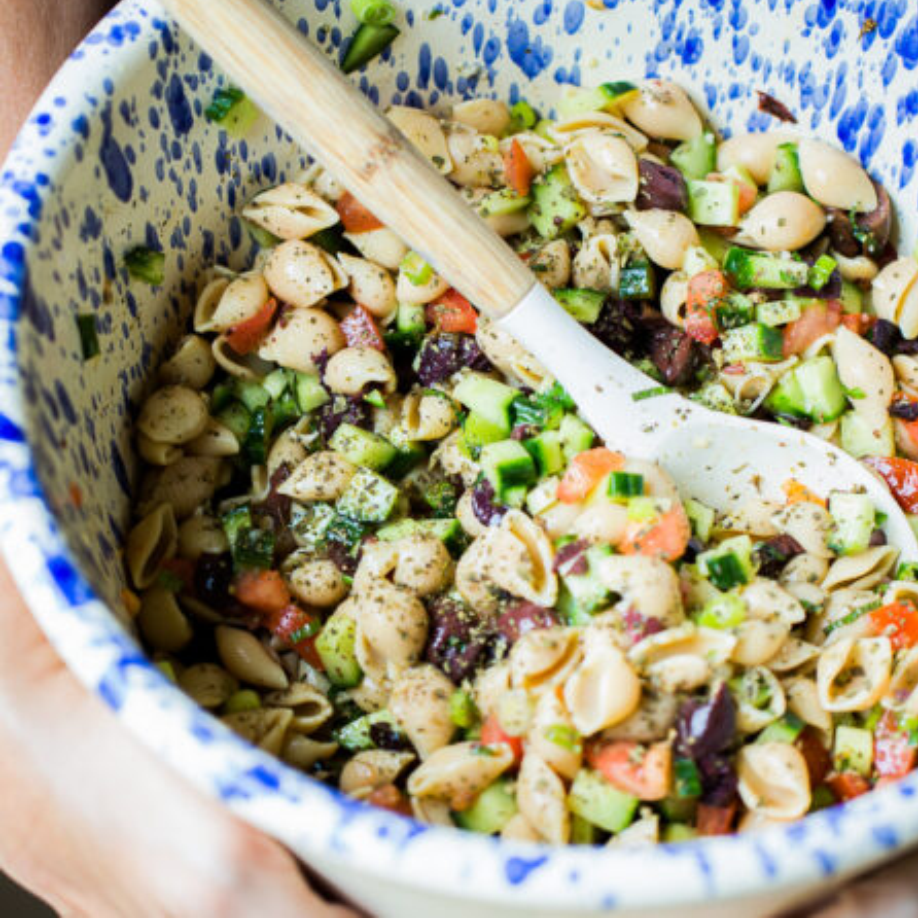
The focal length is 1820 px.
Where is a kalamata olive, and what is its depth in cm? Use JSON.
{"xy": [457, 639], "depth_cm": 46.1}
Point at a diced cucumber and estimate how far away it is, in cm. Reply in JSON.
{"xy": [764, 268], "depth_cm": 51.7}
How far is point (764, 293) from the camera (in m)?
0.521
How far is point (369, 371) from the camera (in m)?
0.502
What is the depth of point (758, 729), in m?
0.437
